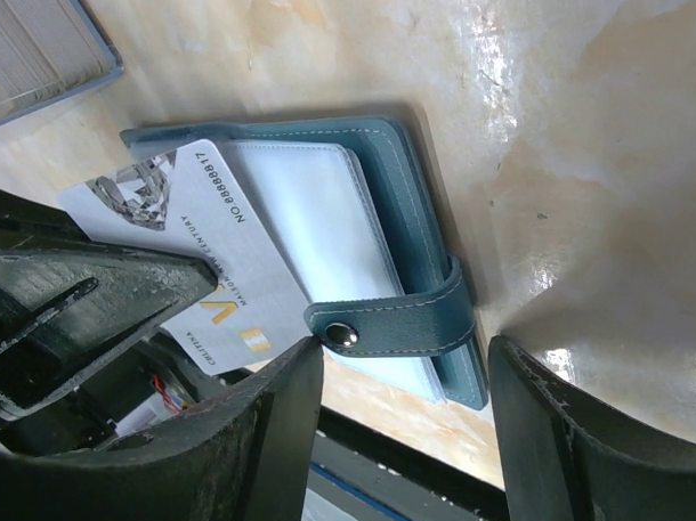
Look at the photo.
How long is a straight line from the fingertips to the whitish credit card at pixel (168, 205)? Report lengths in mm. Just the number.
84
